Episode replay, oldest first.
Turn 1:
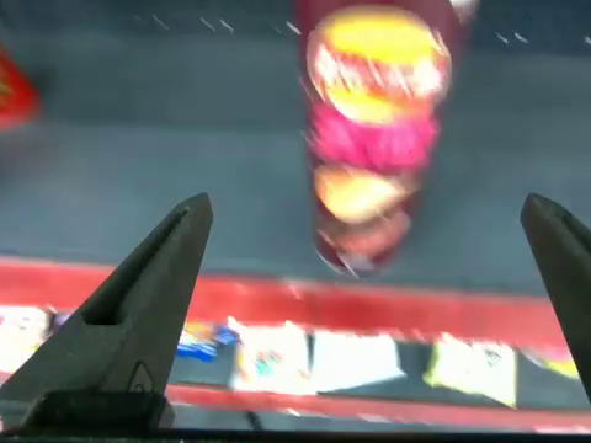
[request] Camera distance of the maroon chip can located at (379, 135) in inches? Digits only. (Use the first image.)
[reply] 7.0
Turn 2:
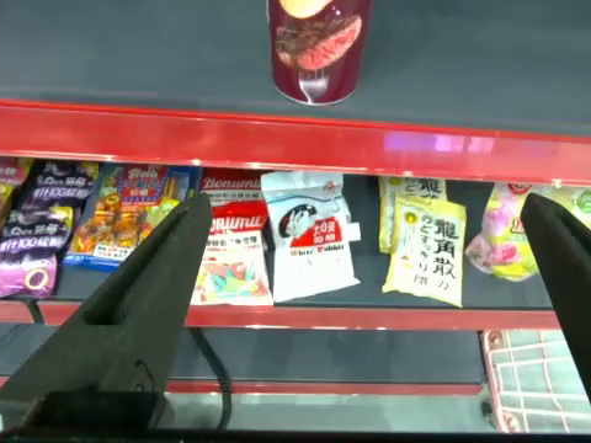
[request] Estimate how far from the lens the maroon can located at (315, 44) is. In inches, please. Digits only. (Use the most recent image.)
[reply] 9.9
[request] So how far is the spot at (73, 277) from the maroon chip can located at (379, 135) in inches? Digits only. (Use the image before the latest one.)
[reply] 9.2
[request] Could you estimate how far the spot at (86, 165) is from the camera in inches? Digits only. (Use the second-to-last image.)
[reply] 13.8
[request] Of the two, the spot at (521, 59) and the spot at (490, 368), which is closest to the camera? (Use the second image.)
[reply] spot at (521, 59)
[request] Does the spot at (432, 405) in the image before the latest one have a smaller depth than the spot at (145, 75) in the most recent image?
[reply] no
